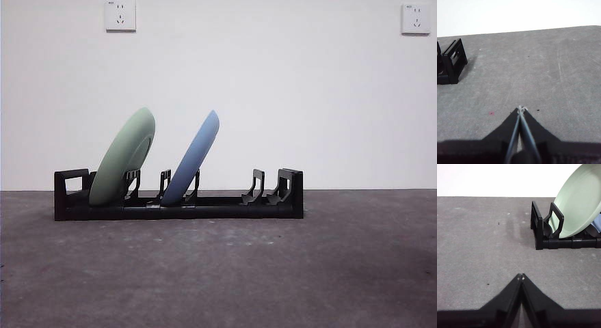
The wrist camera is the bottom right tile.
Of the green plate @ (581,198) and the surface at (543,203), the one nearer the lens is the green plate @ (581,198).
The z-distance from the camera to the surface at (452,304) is 9.5 inches.
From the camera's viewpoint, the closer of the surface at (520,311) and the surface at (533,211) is the surface at (520,311).
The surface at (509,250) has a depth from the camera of 14.3 inches.
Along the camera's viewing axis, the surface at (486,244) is 15.0 inches out.
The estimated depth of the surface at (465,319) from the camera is 2.1 inches.
